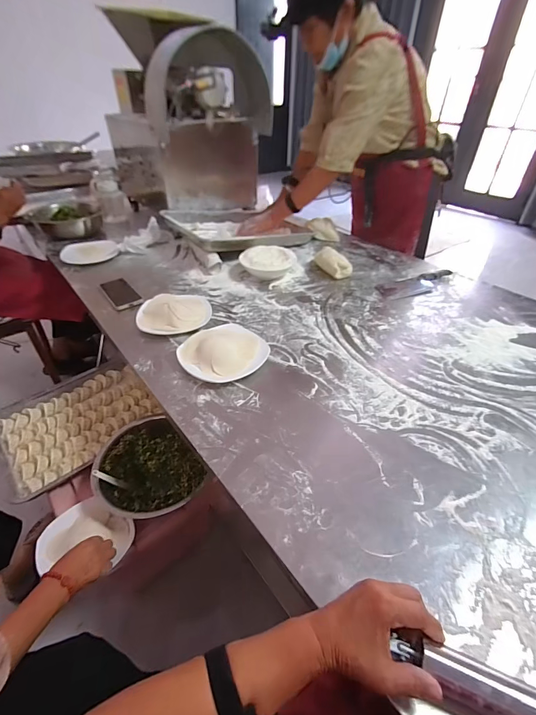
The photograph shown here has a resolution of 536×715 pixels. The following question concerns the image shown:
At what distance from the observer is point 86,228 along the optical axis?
4.087 feet

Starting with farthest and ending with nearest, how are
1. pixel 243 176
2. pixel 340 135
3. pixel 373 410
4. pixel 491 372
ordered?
pixel 243 176 → pixel 340 135 → pixel 491 372 → pixel 373 410

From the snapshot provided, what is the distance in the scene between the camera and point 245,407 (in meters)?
0.626

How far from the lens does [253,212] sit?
4.680 feet

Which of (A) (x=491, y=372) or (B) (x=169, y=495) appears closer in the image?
(A) (x=491, y=372)

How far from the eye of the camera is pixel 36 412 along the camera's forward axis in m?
0.986

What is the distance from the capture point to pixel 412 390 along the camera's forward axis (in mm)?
662

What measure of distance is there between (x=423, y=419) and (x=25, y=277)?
52.56 inches

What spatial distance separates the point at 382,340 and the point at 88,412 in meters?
0.851

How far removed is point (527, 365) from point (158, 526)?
0.903 metres

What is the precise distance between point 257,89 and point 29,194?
1152 millimetres

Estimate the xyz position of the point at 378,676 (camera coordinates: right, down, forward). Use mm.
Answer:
(102, 294, 308)

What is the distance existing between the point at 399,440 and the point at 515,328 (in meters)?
0.528

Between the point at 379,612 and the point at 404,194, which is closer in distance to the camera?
the point at 379,612

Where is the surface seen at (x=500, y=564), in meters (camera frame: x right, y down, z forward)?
(0.294, 0.261, 0.421)

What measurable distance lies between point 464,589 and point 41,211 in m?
1.567

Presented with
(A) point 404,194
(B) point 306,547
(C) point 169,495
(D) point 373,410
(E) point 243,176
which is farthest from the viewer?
(E) point 243,176

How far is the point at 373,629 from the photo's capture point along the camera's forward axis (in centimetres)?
32.4

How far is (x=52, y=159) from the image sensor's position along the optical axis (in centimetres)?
158.3

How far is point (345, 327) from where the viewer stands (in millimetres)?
829

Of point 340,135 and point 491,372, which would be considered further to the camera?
point 340,135

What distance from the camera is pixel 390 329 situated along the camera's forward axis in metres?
0.819

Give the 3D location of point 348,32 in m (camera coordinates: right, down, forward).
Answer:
(0.207, -0.834, 0.857)
